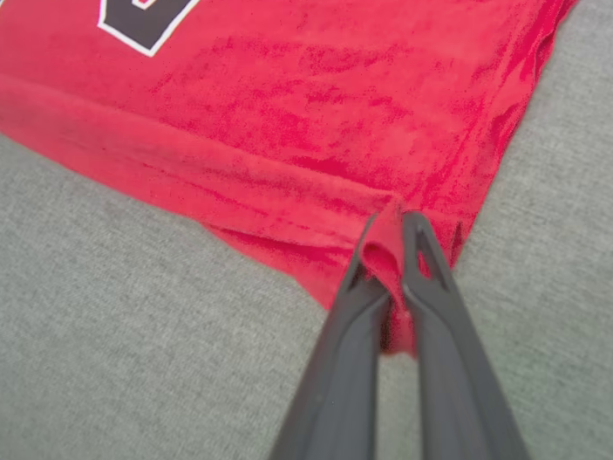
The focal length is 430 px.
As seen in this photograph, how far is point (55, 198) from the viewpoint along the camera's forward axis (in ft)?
0.61

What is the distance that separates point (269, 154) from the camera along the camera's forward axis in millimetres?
165

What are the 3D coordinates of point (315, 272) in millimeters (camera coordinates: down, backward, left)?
(15, -153, -3)

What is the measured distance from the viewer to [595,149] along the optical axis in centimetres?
14.0

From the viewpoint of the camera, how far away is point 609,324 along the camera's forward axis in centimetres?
12.8

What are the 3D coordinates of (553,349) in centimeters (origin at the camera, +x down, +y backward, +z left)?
(4.0, -13.1, -8.0)

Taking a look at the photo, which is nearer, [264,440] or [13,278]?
[264,440]

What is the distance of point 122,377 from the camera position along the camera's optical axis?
168 millimetres

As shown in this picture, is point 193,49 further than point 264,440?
Yes

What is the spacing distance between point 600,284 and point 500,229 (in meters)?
0.04

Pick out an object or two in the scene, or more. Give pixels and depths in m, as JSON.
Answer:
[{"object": "garment", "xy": [325, 64], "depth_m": 0.168}]

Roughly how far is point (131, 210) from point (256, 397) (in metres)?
0.08

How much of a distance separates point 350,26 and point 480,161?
0.08 m

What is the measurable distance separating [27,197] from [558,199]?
204mm

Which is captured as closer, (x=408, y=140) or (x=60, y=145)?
(x=408, y=140)

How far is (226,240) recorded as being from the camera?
16.4 centimetres

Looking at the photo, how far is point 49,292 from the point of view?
0.590 ft

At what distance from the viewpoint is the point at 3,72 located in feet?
0.66
